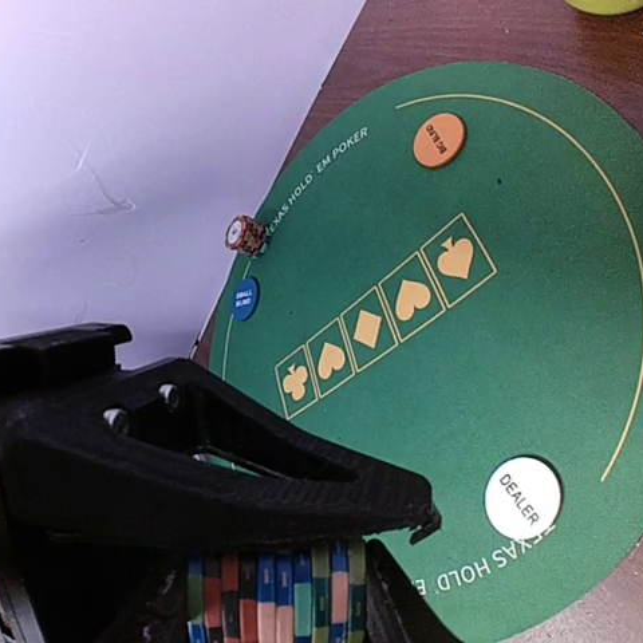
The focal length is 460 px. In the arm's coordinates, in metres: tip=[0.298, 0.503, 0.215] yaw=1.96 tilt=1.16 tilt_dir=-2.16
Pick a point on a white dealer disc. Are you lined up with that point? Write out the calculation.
White dealer disc: at (524, 489)
Where the gripper would land if it went straight down: (277, 562)
Error right in the image ≈ -0.018 m, ignoring height (the point only appears right of the landing spot because of the viewpoint)
Error up in the image ≈ 0.016 m
Image right, in the arm's axes = (cos(yaw), sin(yaw)) = (cos(1.96), sin(1.96)) = (-0.379, 0.925)
Image up, in the arm's axes = (-sin(yaw), cos(yaw)) = (-0.925, -0.379)
Move = error right × image right + error up × image up = -0.018 × (-0.379, 0.925) + 0.016 × (-0.925, -0.379) = (-0.008, -0.023) m
New position = tip + move = (0.298, 0.503) + (-0.008, -0.023) = (0.290, 0.480) m
Distance to move = √((-0.008)² + (-0.023)²) = 0.024 m
Lined up (within 0.02 m)? 0.024 ≥ 0.02, so no
